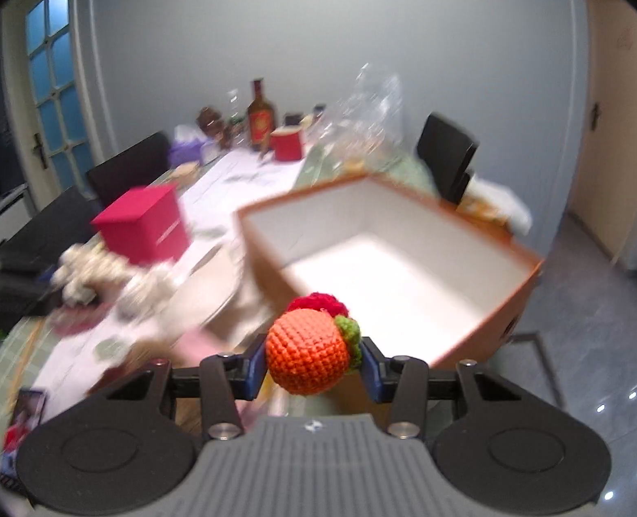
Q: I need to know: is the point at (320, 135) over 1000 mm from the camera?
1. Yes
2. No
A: 2
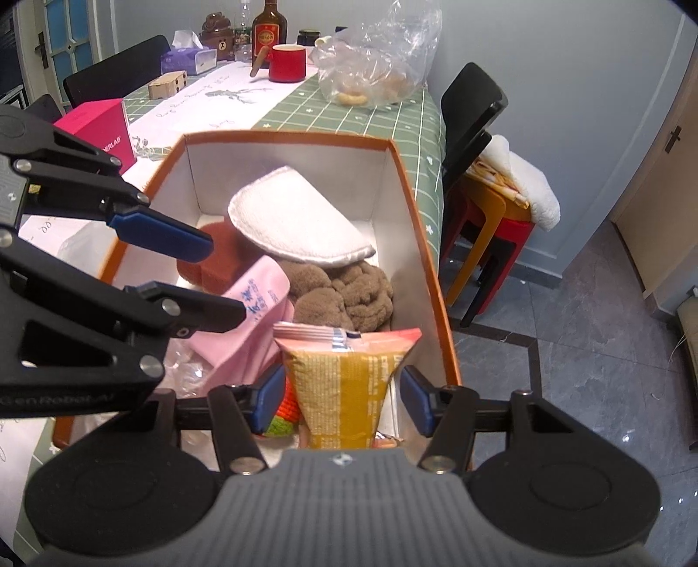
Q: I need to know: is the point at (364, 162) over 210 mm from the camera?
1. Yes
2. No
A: 1
